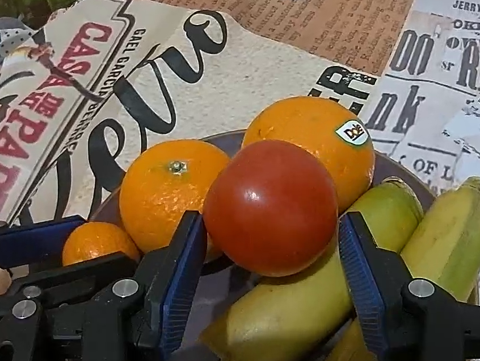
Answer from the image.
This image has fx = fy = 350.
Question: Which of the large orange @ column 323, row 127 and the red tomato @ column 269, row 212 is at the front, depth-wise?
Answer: The red tomato is closest.

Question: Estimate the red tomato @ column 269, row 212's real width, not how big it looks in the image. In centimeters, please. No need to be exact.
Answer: About 4 cm.

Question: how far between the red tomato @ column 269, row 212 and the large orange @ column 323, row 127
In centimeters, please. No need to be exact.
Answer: They're about 6 cm apart.

